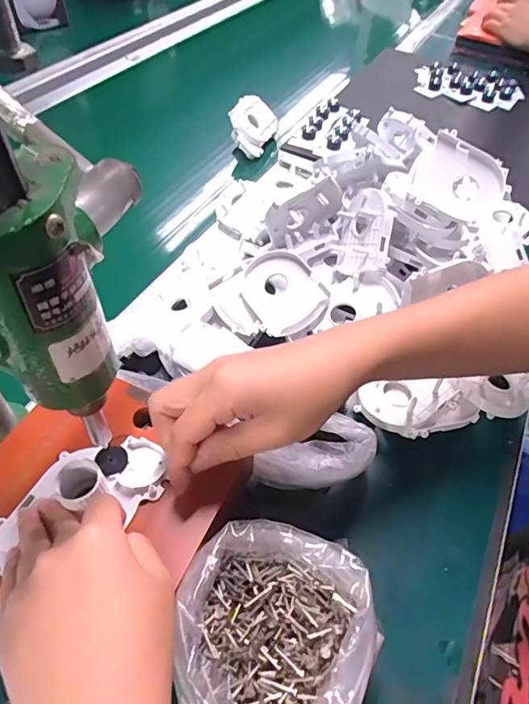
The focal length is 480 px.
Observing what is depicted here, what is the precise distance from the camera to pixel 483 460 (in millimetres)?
405

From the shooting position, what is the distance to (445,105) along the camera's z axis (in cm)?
81.7

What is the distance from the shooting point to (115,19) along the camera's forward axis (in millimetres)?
1160

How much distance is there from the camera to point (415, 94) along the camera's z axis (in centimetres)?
84.7

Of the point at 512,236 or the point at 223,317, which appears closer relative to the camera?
the point at 223,317

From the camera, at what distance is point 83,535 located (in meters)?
0.213

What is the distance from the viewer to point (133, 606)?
0.662ft

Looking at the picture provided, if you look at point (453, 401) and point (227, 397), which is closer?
point (227, 397)

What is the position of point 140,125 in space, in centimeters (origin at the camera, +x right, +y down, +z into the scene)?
(-41.5, -76.1, 158.9)

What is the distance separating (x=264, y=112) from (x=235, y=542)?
0.609 meters

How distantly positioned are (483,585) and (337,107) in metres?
0.692

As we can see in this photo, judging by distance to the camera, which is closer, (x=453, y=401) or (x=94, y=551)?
(x=94, y=551)

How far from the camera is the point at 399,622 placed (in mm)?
323

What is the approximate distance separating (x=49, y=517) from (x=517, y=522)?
2.028ft

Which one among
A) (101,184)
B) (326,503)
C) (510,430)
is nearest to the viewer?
(101,184)

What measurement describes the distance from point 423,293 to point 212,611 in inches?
11.71

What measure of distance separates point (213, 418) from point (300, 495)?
0.143 metres

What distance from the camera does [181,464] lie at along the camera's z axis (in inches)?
10.42

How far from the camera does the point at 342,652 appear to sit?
0.232 meters

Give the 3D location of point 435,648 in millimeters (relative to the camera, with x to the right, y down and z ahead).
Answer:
(111, 193, 314)

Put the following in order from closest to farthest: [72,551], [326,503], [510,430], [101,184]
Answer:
[72,551] → [101,184] → [326,503] → [510,430]

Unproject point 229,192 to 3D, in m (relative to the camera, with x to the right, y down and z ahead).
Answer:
(-0.043, -0.197, 0.585)

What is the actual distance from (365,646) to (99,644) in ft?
0.410
